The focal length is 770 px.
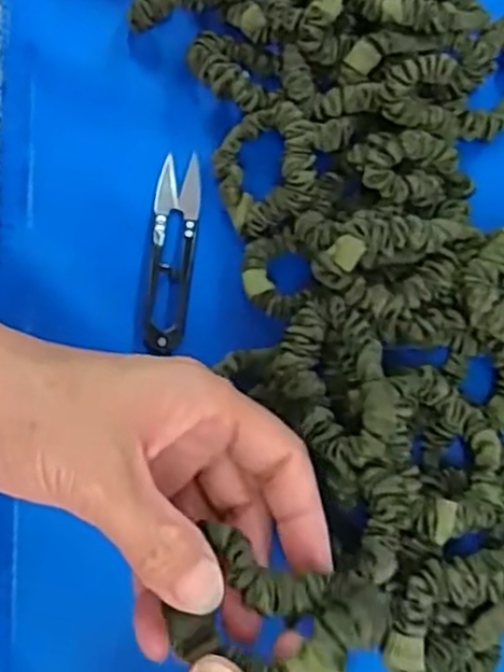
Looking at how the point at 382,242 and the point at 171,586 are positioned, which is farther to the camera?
the point at 382,242

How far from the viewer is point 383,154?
35.9 centimetres

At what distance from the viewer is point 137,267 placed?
1.246 ft

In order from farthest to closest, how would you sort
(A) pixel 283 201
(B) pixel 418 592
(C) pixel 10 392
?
(A) pixel 283 201 → (B) pixel 418 592 → (C) pixel 10 392

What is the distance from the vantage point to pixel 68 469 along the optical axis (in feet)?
0.801

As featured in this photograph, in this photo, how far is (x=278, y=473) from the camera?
11.24 inches

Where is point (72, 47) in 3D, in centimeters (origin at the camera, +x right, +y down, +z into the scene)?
(-9.6, -15.5, 39.4)

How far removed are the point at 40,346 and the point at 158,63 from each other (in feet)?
0.690

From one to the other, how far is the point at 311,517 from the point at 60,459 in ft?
0.301

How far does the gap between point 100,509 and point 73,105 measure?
0.751 ft

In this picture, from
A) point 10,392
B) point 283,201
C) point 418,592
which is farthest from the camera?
point 283,201

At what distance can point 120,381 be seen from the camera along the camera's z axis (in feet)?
0.868

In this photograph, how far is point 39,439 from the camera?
244mm

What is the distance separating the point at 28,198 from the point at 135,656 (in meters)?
0.219

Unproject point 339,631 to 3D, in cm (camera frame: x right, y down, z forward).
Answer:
(2.5, 8.7, 24.6)

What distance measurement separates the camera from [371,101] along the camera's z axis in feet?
1.218

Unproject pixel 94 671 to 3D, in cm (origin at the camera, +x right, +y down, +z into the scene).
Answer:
(-7.1, 14.7, 35.6)

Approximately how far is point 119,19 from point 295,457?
0.262m

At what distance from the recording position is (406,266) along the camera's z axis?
0.367 m

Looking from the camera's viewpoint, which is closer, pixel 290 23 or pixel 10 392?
pixel 10 392

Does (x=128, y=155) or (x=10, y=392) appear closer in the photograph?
(x=10, y=392)

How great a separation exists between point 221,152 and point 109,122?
0.203ft

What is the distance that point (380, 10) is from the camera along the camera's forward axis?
370 mm
